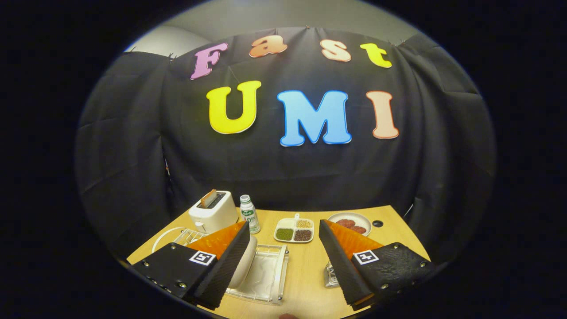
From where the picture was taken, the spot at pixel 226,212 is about 0.498 meters away.
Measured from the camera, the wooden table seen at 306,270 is 0.323 meters away.
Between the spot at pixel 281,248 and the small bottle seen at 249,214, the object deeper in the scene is the small bottle seen at 249,214.
